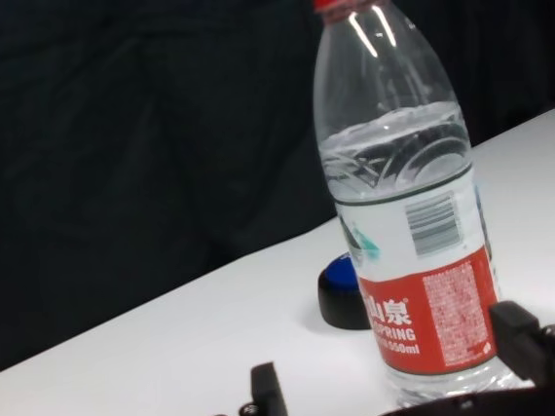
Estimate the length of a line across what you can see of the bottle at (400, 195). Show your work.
Real size ≈ 5.9 cm
Opposite edges: (336, 208), (472, 181)
Size in pixels = √((472 - 336)² + (208 - 181)²) = 139 px
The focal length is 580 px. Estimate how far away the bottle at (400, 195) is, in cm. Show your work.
Depth = focal length × real size / size in pixels = 580 × 5.9 / 139 = 24.6 cm
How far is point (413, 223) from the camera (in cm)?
25.1
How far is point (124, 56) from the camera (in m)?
0.560
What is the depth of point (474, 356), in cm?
27.2
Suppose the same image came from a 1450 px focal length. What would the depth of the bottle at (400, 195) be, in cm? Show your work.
Depth = focal length × real size / size in pixels = 1450 × 5.9 / 139 = 61.5 cm
